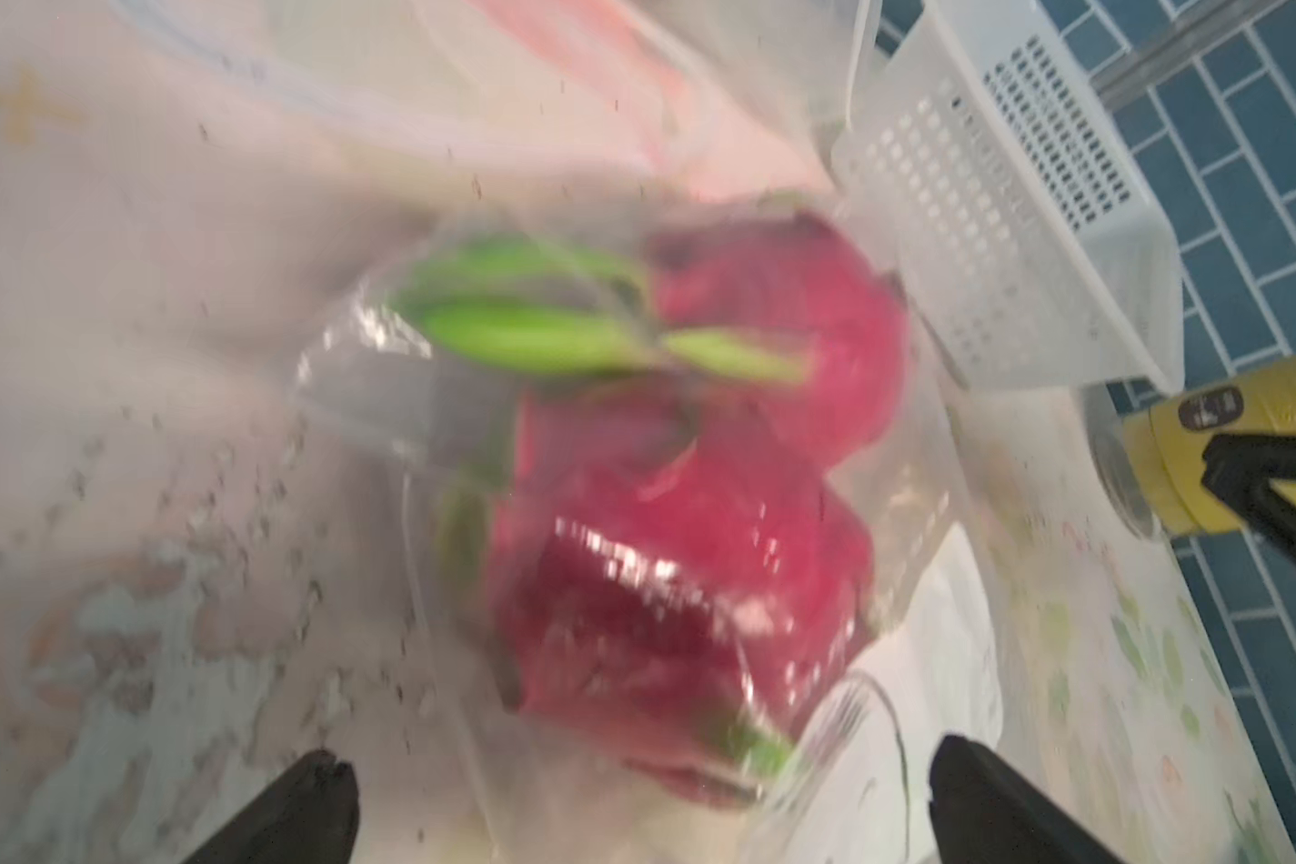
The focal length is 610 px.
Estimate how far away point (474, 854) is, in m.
0.161
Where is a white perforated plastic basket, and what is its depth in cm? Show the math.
Position in the image: (979, 147)
Edges: (907, 36), (1117, 378)
Apparent span = √((1117 − 907)² + (378 − 36)²) = 401 px
True span ≈ 22.2 cm
Depth = focal length × true span / apparent span = 610 × 22.2 / 401 = 33.8 cm
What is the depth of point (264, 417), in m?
0.168
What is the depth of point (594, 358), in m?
0.155
